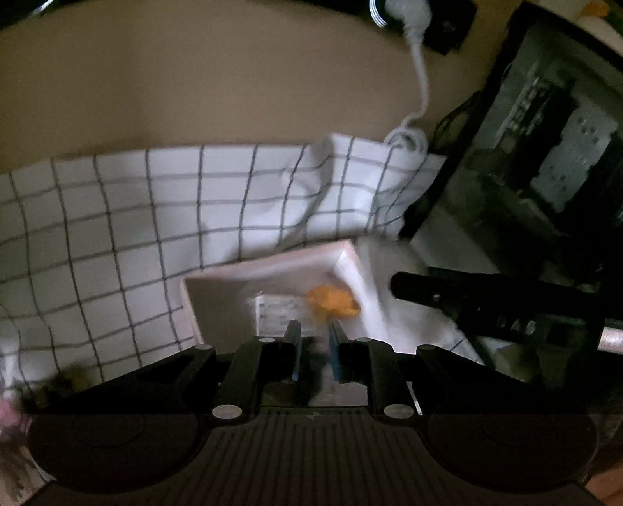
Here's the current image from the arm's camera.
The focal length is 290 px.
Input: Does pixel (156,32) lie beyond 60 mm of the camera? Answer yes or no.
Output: yes
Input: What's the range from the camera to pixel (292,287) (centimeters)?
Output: 32.8
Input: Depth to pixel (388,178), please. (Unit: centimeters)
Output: 34.7
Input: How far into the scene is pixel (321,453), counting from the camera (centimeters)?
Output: 4.7
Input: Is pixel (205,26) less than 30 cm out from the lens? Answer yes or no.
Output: yes
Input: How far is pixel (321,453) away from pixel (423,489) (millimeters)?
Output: 21
